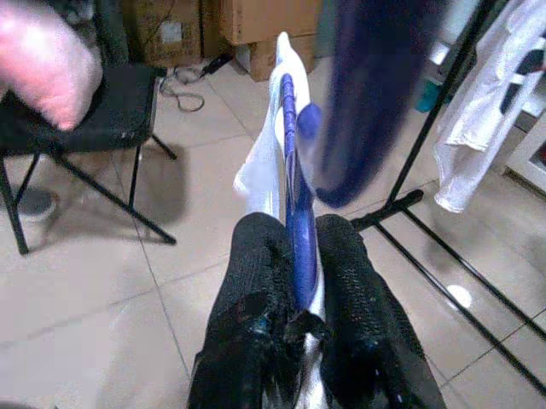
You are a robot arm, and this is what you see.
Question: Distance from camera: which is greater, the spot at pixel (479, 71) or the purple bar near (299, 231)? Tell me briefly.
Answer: I think the spot at pixel (479, 71).

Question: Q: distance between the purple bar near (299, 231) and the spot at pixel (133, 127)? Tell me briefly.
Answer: Just about 84.1 centimetres.

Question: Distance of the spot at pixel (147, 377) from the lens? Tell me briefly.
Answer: It's about 78.3 centimetres away.

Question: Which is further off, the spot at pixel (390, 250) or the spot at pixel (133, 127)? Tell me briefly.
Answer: The spot at pixel (390, 250) lies farther out.

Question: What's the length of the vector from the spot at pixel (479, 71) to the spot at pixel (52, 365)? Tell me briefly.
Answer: Approximately 118.3 centimetres.

